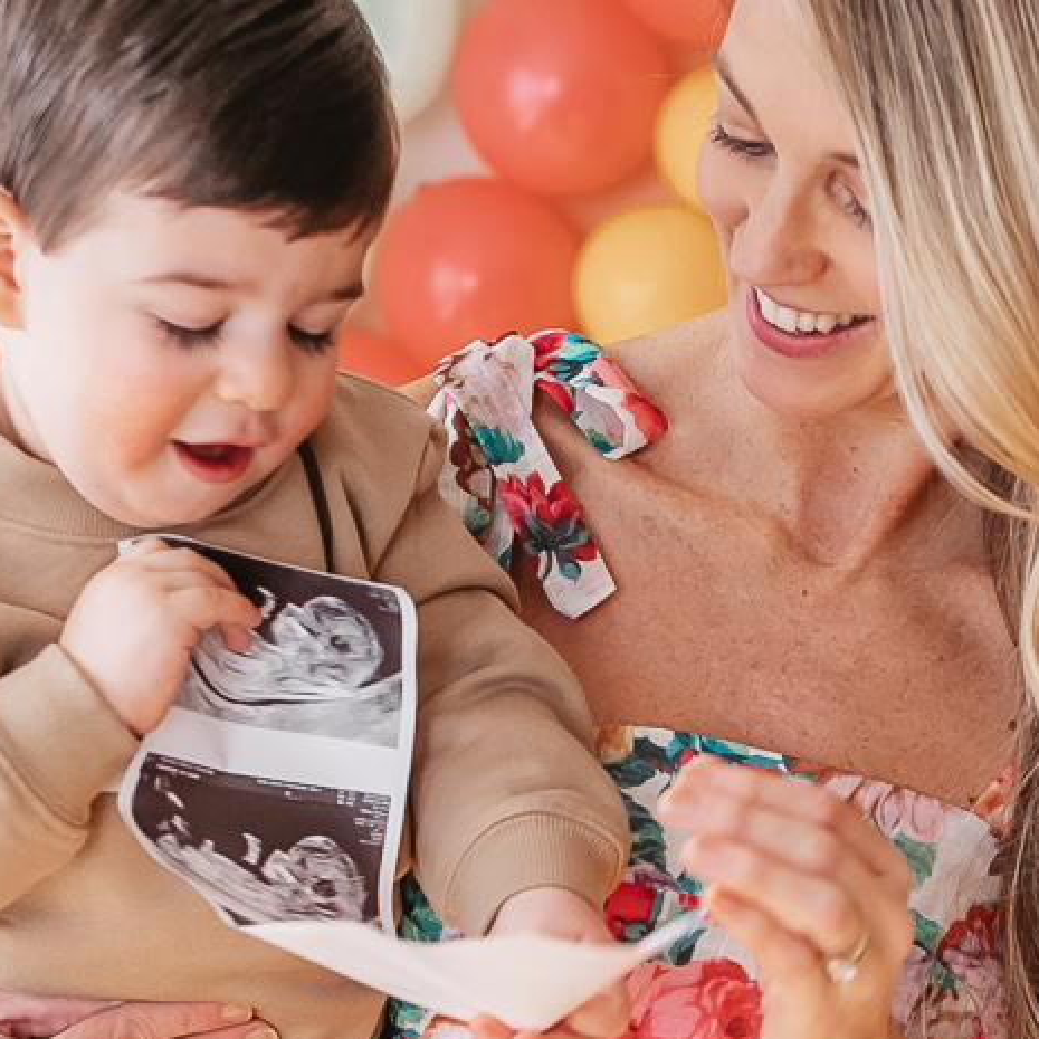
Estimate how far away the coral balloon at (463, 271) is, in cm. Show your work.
Edge pixels: (372, 272), (573, 272)
Physical size ≈ 14.1 cm
Size in pixels = 573 - 372 = 201 px
Focal length ≈ 3420 px
Depth = focal length · physical size / size in pixels = 3420 · 14.1 / 201 = 239.9 cm
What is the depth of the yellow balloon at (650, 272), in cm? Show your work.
Edge pixels: (572, 274), (726, 274)
Physical size ≈ 10.7 cm
Size in pixels = 726 - 572 = 154 px
Depth = focal length · physical size / size in pixels = 3420 · 10.7 / 154 = 237.6 cm
